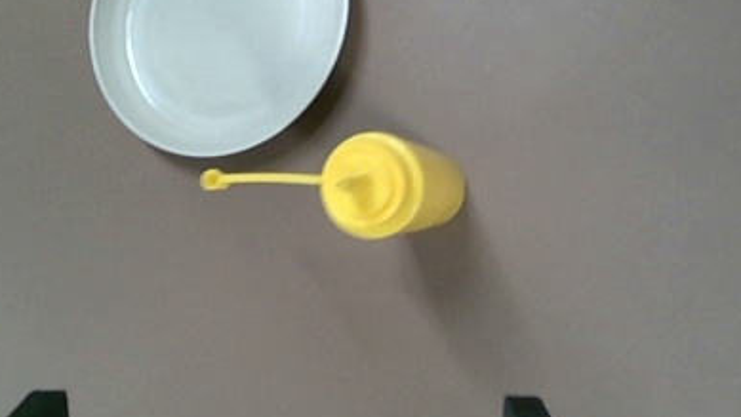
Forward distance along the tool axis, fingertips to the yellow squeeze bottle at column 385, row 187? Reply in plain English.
The yellow squeeze bottle at column 385, row 187 lies ahead of the gripper tips, along the gripper axis, by 16.0 centimeters.
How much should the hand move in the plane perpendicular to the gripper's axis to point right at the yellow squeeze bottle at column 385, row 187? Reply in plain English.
The lateral and vertical move bringing the gripper in line with the yellow squeeze bottle at column 385, row 187 is 3.1 centimeters to the right and 2.2 centimeters up.
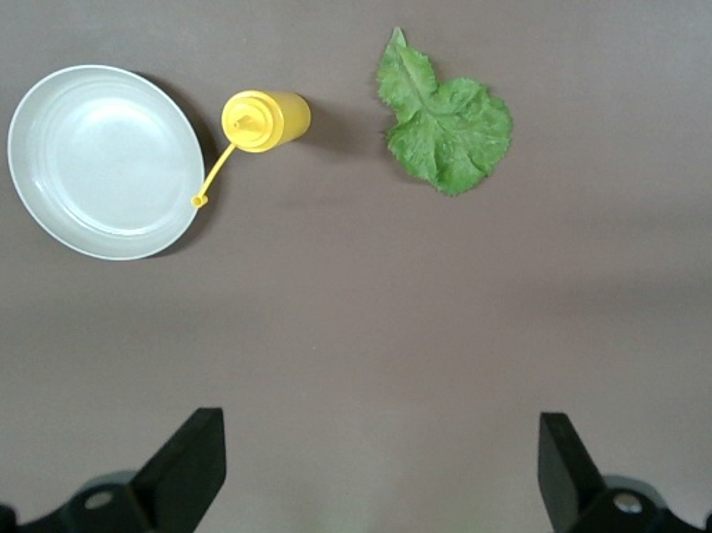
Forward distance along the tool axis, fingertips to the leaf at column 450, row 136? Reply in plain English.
The leaf at column 450, row 136 lies ahead of the gripper tips, along the gripper axis, by 39.3 centimeters.
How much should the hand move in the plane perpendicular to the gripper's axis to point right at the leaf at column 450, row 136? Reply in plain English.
The lateral and vertical move bringing the gripper in line with the leaf at column 450, row 136 is 4.4 centimeters to the right and 10.9 centimeters up.
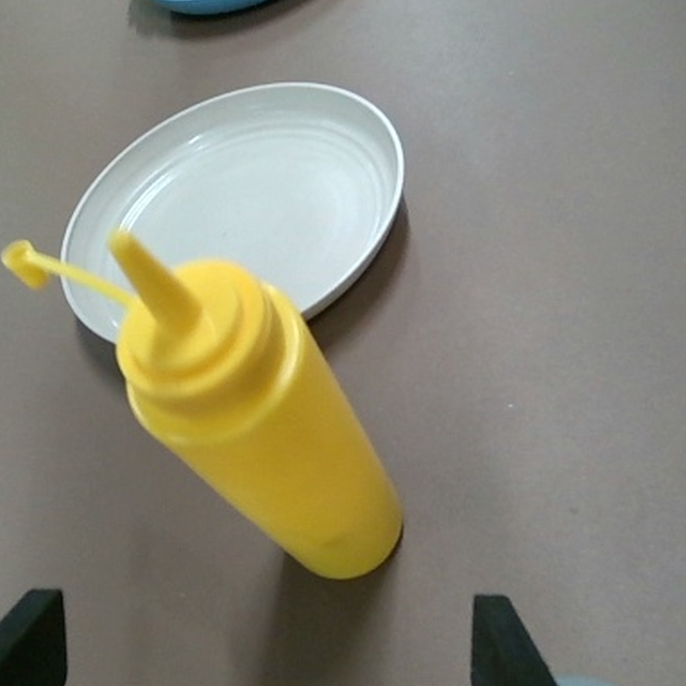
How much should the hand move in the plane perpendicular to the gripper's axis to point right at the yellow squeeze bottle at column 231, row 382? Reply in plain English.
The lateral and vertical move bringing the gripper in line with the yellow squeeze bottle at column 231, row 382 is 0.9 centimeters to the left and 5.5 centimeters up.
